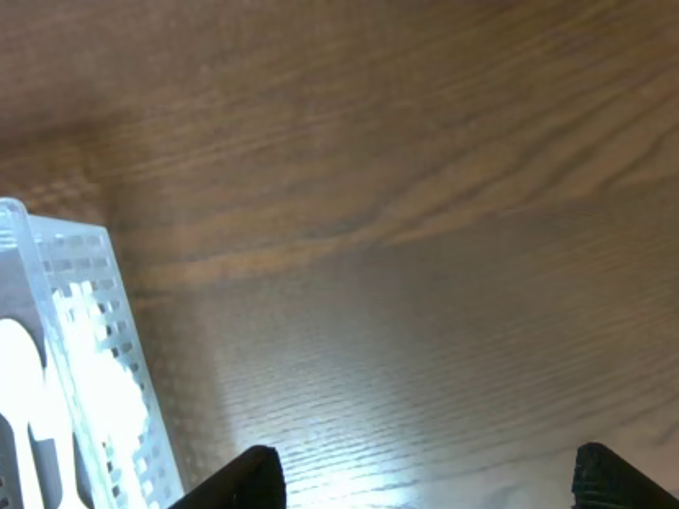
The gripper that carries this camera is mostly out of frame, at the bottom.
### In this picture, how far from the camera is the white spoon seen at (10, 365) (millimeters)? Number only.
338

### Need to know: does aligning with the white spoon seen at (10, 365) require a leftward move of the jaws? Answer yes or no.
yes

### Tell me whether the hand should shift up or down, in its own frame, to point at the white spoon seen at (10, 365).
down

